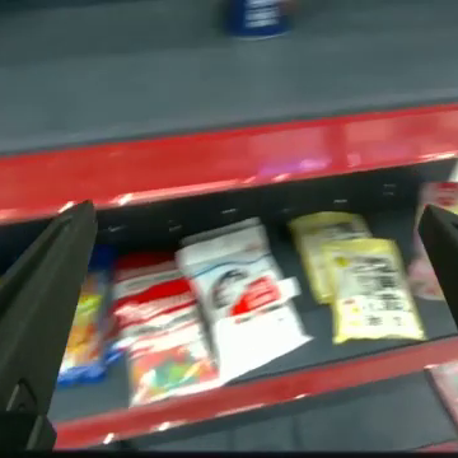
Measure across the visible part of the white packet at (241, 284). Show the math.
Physical span ≈ 23.5 cm
Opposite edges: (220, 228), (270, 360)
Span in the image = √((270 - 220)² + (360 - 228)²) = 141 px
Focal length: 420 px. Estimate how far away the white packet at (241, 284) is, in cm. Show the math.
Distance = focal length · physical span / span in the image = 420 · 23.5 / 141 = 70.0 cm
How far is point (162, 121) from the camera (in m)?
0.286
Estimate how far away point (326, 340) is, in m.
0.633
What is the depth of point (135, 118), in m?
0.290
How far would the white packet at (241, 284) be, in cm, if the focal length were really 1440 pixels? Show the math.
Distance = focal length · physical span / span in the image = 1440 · 23.5 / 141 = 240.0 cm
